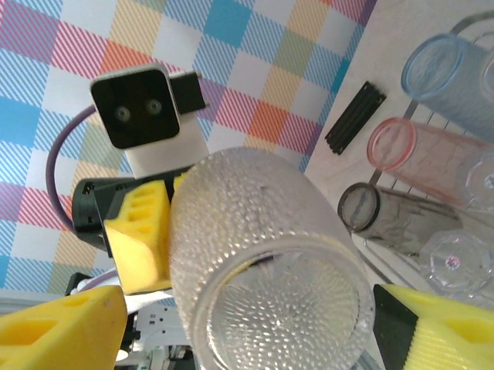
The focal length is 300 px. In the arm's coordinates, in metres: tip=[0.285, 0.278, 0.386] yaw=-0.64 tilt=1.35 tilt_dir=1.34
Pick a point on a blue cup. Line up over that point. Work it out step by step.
Blue cup: pixel (456, 73)
Spot straight below the gripper: (248, 300)
Offset right in the image ≈ 0.038 m
Offset up in the image ≈ 0.224 m
Image right, in the arm's axes = (cos(yaw), sin(yaw)) = (cos(-0.64), sin(-0.64)) = (0.802, -0.597)
Image up, in the arm's axes = (-sin(yaw), cos(yaw)) = (0.597, 0.802)
Move = offset right × image right + offset up × image up = 0.038 × (0.802, -0.597) + 0.224 × (0.597, 0.802) = (0.164, 0.157) m
Goal = tip + move = (0.285, 0.278) + (0.164, 0.157) = (0.449, 0.435) m
Distance to move = √(0.164² + 0.157²) = 0.227 m
Lined up to begin with (within 0.02 m)? 0.227 ≥ 0.02, so no
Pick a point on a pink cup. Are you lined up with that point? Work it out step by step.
Pink cup: pixel (432, 157)
Spot straight below the gripper: (248, 300)
Offset right in the image ≈ -0.025 m (measured parallel to the ground, though from here the point appears right of the landing spot)
Offset up in the image ≈ 0.183 m
Image right, in the arm's axes = (cos(yaw), sin(yaw)) = (cos(-0.64), sin(-0.64)) = (0.802, -0.597)
Image up, in the arm's axes = (-sin(yaw), cos(yaw)) = (0.597, 0.802)
Move = offset right × image right + offset up × image up = -0.025 × (0.802, -0.597) + 0.183 × (0.597, 0.802) = (0.089, 0.162) m
Goal = tip + move = (0.285, 0.278) + (0.089, 0.162) = (0.374, 0.440) m
Distance to move = √(0.089² + 0.162²) = 0.185 m
Lined up (within 0.02 m)? 0.185 ≥ 0.02, so no
